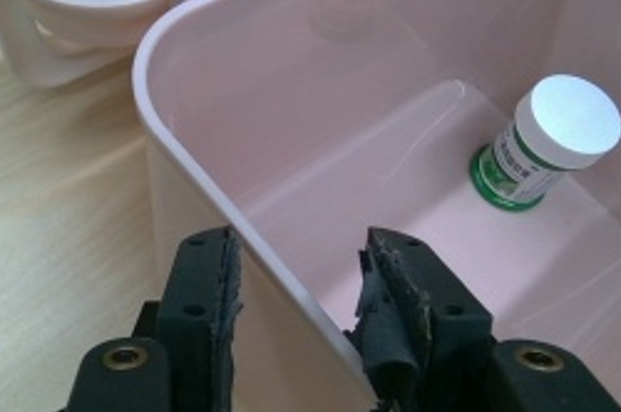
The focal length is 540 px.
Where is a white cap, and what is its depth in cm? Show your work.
Location: (570, 120)
Endpoints: (534, 86), (602, 155)
Apparent span = sqrt((602 - 534)^2 + (155 - 86)^2) = 97 px
Actual span ≈ 3.9 cm
Depth = focal length * actual span / apparent span = 540 * 3.9 / 97 = 21.7 cm
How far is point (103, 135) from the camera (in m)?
0.25
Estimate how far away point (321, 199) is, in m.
0.26
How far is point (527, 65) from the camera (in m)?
0.26
